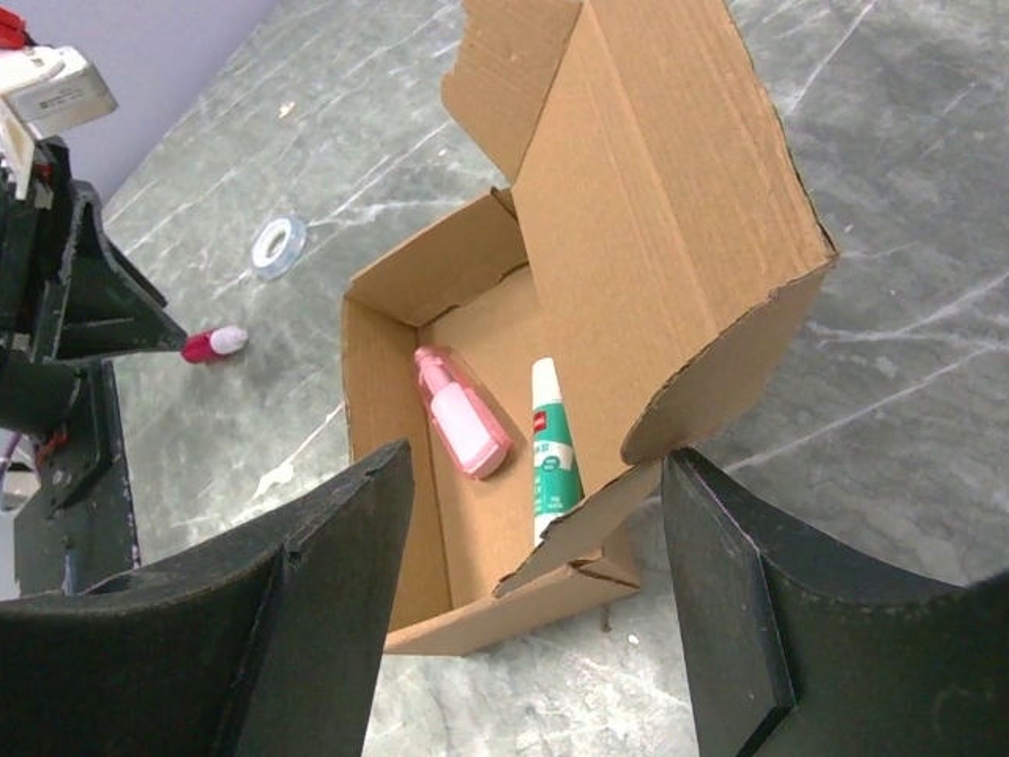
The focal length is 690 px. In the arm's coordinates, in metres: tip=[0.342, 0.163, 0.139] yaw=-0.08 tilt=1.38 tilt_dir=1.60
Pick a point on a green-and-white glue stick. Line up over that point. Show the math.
Green-and-white glue stick: at (558, 489)
Where the gripper would land: (725, 568)
Gap right in the picture: about -0.058 m
Gap up in the picture: about 0.033 m
Picture right, in the arm's axes = (cos(yaw), sin(yaw)) = (cos(-0.08), sin(-0.08)) = (0.997, -0.080)
Picture up, in the arm's axes = (-sin(yaw), cos(yaw)) = (0.080, 0.997)
Move = gap right * picture right + gap up * picture up = -0.058 * (0.997, -0.080) + 0.033 * (0.080, 0.997) = (-0.055, 0.038) m
Target = tip + move = (0.342, 0.163) + (-0.055, 0.038) = (0.287, 0.201) m
Length of the move = sqrt((-0.055)^2 + 0.038^2) = 0.067 m
Lined up to begin with (within 0.02 m)? 0.067 >= 0.02, so no
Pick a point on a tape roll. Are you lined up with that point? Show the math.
Tape roll: at (279, 240)
Where the gripper would land: (725, 568)
Gap right in the picture: about -0.304 m
Gap up in the picture: about 0.267 m
Picture right, in the arm's axes = (cos(yaw), sin(yaw)) = (cos(-0.08), sin(-0.08)) = (0.997, -0.080)
Picture up, in the arm's axes = (-sin(yaw), cos(yaw)) = (0.080, 0.997)
Move = gap right * picture right + gap up * picture up = -0.304 * (0.997, -0.080) + 0.267 * (0.080, 0.997) = (-0.282, 0.291) m
Target = tip + move = (0.342, 0.163) + (-0.282, 0.291) = (0.060, 0.454) m
Length of the move = sqrt((-0.282)^2 + 0.291^2) = 0.405 m
Lined up (within 0.02 m)? 0.405 >= 0.02, so no
